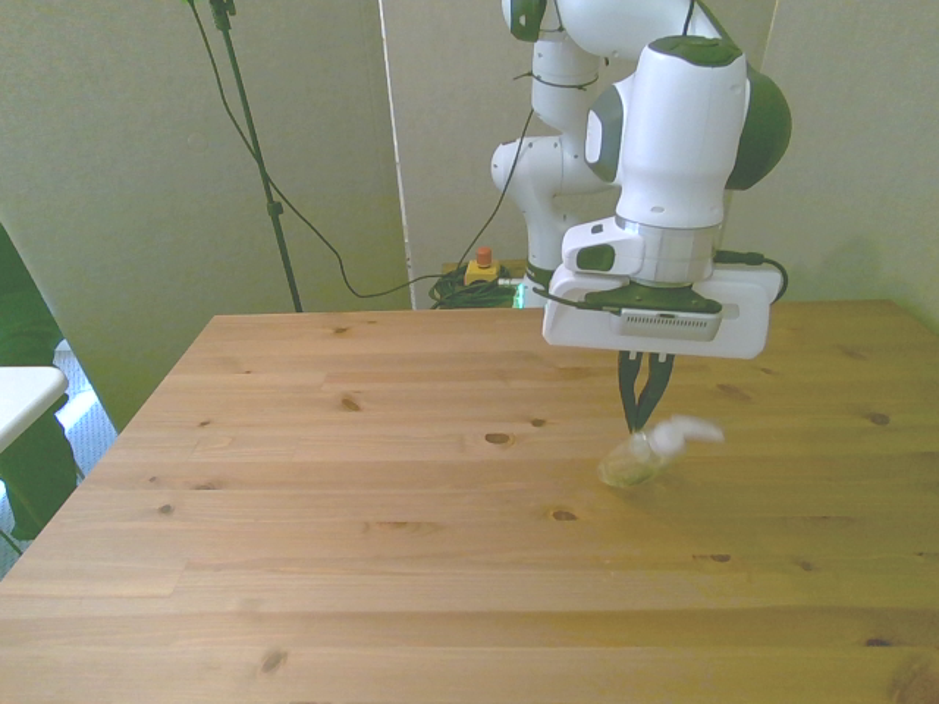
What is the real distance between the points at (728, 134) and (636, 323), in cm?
17.0
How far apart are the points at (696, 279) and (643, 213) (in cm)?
7.1
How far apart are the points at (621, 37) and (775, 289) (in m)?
0.331
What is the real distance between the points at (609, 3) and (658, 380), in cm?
39.8
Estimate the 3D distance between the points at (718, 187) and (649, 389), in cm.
19.9
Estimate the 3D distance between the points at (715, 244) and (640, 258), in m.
0.062
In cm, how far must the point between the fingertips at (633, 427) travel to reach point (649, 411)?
3.2
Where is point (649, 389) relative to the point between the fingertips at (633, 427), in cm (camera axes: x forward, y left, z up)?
-3.6, -0.5, 4.1
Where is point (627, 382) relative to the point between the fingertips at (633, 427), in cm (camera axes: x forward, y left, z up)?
-3.6, 1.6, 4.8
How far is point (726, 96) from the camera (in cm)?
41.1
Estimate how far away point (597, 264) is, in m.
0.486
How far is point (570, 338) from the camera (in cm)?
53.8
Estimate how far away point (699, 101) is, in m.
0.410
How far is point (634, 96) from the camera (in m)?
0.445
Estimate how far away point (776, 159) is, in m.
0.517
